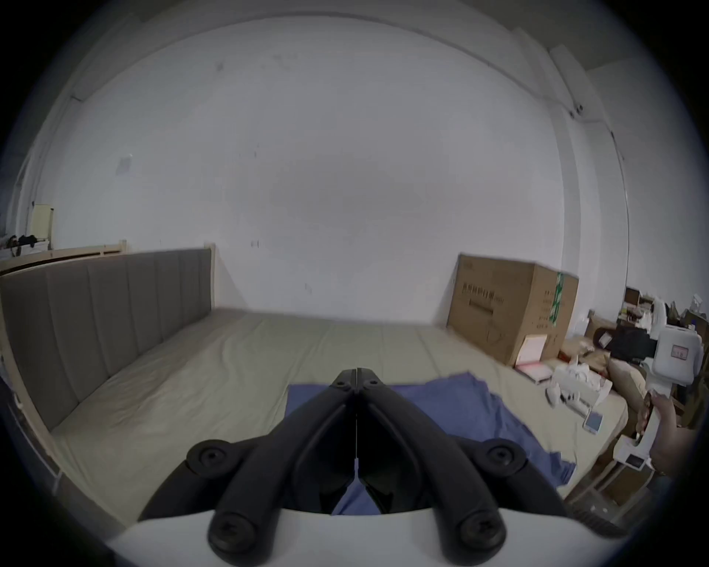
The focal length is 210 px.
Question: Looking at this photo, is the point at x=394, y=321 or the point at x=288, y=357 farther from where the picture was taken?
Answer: the point at x=394, y=321

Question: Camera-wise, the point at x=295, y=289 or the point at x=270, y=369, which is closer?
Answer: the point at x=270, y=369

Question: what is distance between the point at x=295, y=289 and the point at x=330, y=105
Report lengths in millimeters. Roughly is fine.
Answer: 1180 mm

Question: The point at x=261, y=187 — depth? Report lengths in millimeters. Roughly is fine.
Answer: 1038 mm

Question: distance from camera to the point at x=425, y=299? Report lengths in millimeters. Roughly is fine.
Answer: 1286 mm

